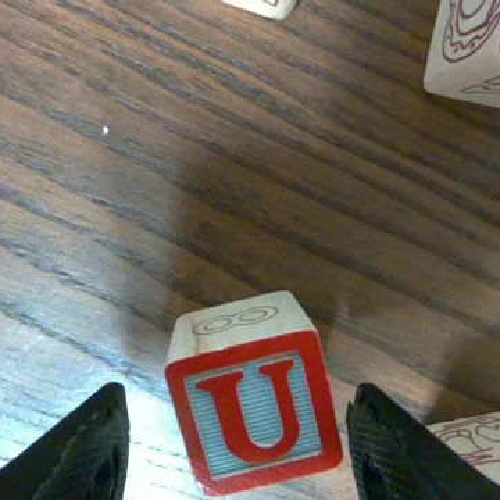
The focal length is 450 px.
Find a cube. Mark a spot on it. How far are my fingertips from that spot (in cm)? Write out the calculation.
Where the fingertips would meet: at (230, 410), depth ≈ 9.5 cm
Cube: at (246, 372), depth ≈ 8.5 cm
Ahead = object depth - fingertip depth = 8.5 - 9.5 = -1.0 cm
Right of the fingertips ≈ 0.3 cm
Down from the fingertips ≈ -1.1 cm
Straight-line distance = √(ahead² + right² + down²) = √((-1.0)² + 0.3² + (-1.1)²) = 1.5 cm
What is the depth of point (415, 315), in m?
0.117
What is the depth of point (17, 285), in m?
0.111
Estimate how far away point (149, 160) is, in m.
0.108
